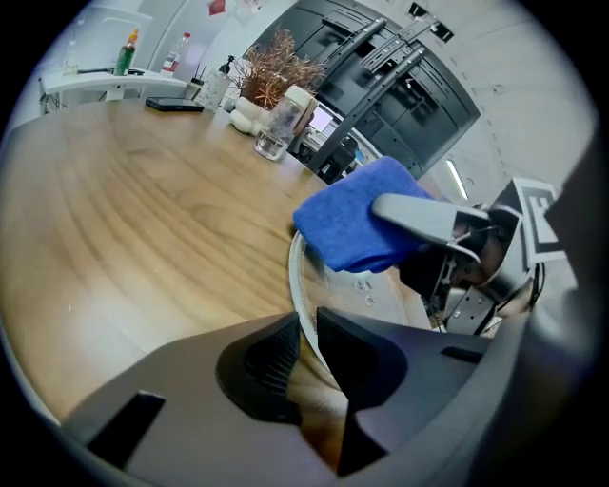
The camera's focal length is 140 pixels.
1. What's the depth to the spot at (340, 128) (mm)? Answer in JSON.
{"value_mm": 479}
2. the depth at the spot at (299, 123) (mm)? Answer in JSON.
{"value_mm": 244}
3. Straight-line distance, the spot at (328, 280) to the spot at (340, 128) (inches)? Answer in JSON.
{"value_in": 23.8}
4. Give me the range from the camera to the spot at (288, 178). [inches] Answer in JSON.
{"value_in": 11.4}
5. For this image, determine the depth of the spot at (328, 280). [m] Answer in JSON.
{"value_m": 0.160}
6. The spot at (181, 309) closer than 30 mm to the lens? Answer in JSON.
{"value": false}
